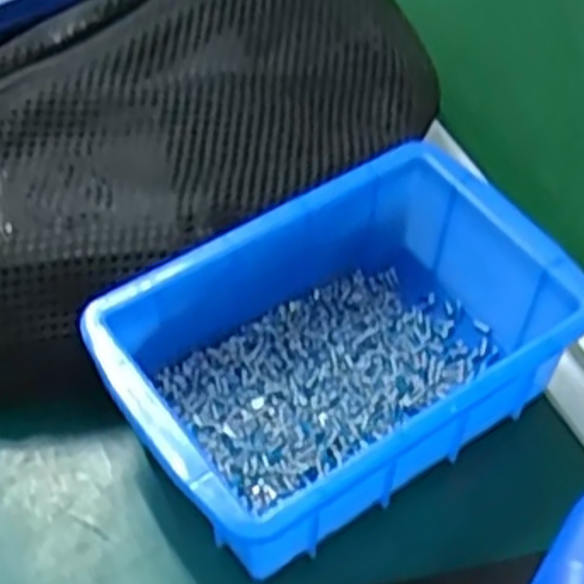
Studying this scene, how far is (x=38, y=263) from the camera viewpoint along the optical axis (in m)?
0.329

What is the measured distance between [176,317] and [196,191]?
0.046 meters

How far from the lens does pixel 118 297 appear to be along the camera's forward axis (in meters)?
0.316

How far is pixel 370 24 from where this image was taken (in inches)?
16.30

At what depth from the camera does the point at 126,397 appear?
0.298 m

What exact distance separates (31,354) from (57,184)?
2.32 inches

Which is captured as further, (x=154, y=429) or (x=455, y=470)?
(x=455, y=470)

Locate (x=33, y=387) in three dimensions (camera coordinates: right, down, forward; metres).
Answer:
(-0.089, 0.033, 0.342)

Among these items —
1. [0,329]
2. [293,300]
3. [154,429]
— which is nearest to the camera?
[154,429]

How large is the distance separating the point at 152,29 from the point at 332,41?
71 millimetres

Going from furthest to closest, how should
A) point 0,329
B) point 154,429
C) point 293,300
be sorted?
1. point 293,300
2. point 0,329
3. point 154,429

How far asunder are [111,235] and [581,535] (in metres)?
0.177

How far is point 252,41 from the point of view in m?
0.393

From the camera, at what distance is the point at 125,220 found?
0.337 meters

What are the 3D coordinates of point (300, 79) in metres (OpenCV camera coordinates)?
(0.004, -0.083, 0.390)

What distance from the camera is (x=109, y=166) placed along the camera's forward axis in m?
0.354

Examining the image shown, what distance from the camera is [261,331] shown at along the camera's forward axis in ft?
1.184

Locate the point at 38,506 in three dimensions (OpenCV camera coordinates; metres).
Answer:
(-0.085, 0.072, 0.329)

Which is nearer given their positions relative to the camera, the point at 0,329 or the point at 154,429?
the point at 154,429

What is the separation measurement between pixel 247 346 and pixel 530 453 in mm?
109

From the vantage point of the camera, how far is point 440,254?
0.385 m
